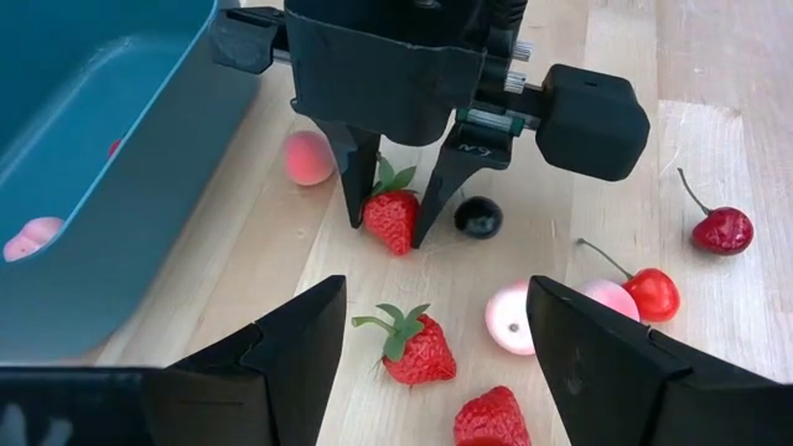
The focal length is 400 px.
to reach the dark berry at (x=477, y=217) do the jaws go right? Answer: Yes
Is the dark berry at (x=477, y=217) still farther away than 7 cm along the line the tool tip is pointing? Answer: Yes
